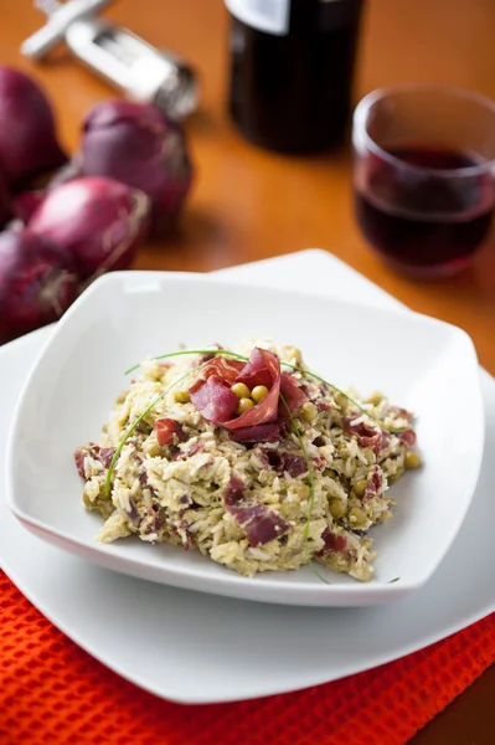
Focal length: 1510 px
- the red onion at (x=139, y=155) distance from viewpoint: 82.4 centimeters
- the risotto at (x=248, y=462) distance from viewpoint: 58.6 centimeters
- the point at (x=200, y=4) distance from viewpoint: 109.9 centimeters
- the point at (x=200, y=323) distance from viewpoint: 69.8 centimeters
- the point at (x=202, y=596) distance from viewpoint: 58.3 centimeters
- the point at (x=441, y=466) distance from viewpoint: 62.7 centimeters
